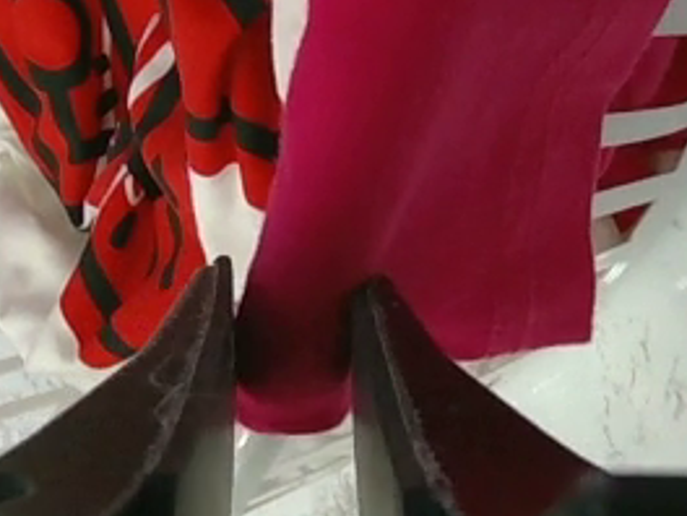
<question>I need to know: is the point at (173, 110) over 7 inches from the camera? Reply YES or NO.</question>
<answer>YES.</answer>
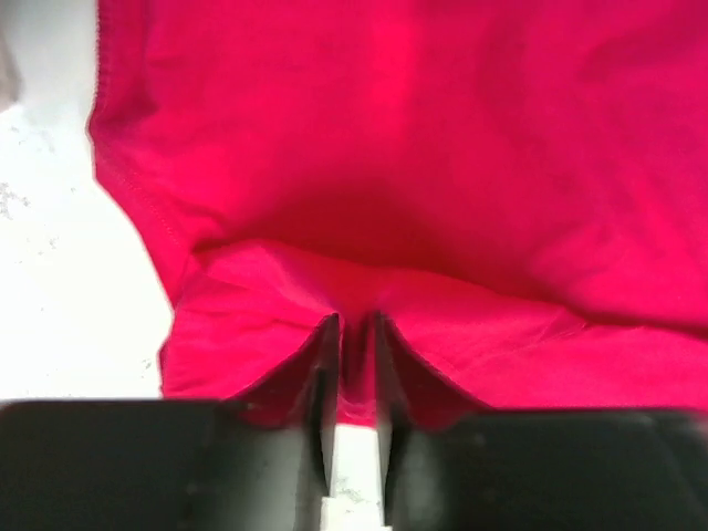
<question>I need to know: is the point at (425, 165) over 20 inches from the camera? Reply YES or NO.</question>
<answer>NO.</answer>
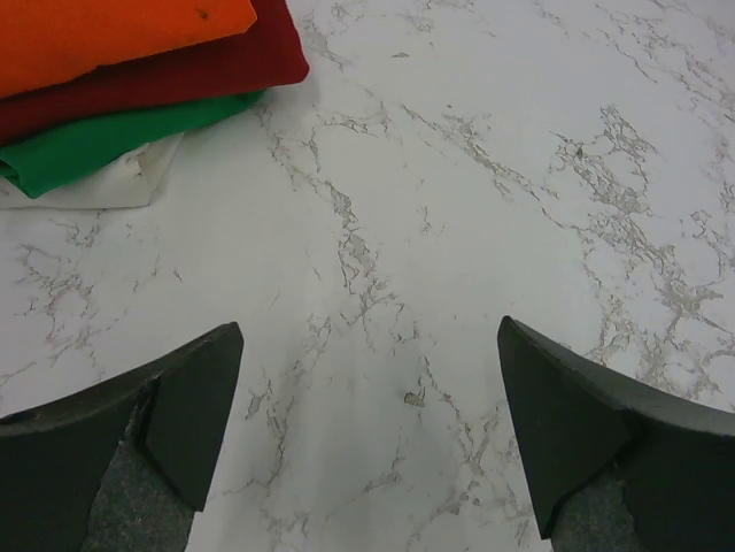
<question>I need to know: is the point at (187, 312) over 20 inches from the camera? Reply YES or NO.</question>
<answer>NO.</answer>
